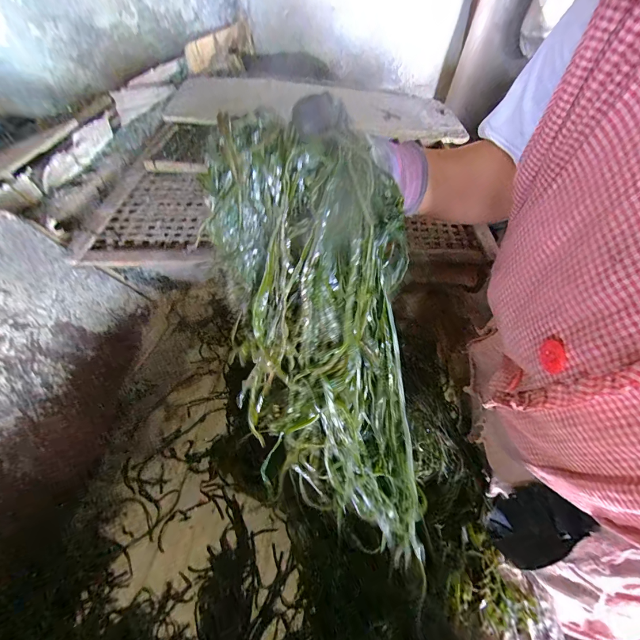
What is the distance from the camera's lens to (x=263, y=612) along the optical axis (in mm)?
416

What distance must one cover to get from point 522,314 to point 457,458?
30.5 cm

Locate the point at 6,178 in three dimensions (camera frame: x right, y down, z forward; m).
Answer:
(-0.626, -0.283, 0.640)

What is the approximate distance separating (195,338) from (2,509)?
394 millimetres

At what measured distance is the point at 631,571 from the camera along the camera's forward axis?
277 millimetres

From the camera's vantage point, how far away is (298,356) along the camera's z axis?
10.75 inches

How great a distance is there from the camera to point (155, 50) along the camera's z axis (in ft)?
6.929

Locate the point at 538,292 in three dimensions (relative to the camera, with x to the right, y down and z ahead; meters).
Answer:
(0.154, -0.020, 0.226)

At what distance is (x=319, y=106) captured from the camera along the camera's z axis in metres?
0.227

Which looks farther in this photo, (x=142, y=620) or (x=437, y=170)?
(x=142, y=620)

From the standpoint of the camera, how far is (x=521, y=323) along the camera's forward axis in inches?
9.63

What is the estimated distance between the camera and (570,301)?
197 mm

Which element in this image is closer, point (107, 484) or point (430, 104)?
point (107, 484)

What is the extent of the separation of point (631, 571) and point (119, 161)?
3.896ft

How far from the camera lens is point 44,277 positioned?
1.884 feet

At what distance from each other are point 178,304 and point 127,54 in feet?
7.329

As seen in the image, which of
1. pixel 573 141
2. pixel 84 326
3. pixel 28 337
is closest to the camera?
pixel 573 141

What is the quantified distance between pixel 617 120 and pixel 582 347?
0.126m

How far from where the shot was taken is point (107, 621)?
43.1cm

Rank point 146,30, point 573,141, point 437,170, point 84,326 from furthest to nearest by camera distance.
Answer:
point 146,30, point 84,326, point 437,170, point 573,141

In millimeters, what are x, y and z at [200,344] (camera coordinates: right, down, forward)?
(-269, 55, 722)

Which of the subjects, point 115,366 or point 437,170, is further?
point 115,366

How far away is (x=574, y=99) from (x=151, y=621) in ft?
2.288
